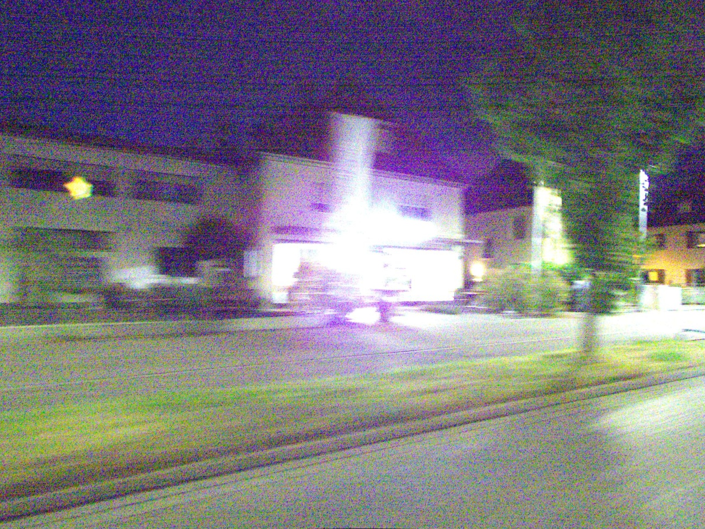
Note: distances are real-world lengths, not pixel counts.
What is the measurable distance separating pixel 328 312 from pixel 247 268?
8.28m

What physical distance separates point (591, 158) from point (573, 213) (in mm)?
921

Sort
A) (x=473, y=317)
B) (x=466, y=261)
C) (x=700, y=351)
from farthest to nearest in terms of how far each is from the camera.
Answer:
1. (x=466, y=261)
2. (x=473, y=317)
3. (x=700, y=351)

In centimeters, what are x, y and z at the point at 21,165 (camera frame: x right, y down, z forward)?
(-1233, -354, 1665)

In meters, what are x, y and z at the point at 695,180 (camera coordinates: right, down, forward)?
(28.83, -6.82, 35.65)

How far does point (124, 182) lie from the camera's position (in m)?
17.8

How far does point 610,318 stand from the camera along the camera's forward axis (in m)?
13.8

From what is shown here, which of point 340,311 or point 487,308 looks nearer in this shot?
point 340,311

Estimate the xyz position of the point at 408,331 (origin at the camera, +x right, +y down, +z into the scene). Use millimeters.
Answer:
(1339, 1537, 10289)

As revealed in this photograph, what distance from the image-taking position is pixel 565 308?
57.8 ft

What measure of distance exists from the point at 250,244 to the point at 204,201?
2762mm

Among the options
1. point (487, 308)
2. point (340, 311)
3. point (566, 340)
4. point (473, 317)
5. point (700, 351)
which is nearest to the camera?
point (700, 351)

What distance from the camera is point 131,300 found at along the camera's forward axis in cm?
1793

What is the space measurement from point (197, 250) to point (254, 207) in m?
3.25

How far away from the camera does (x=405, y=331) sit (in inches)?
404

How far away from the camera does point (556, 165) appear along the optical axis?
7245mm

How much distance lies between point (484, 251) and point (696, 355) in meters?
22.0

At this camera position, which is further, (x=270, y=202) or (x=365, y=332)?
(x=270, y=202)

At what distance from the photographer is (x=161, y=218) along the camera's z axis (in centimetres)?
1843

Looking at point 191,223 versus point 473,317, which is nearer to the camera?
point 473,317

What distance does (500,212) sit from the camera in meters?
27.7

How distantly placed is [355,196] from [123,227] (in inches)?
407

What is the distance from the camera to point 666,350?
7.72 metres
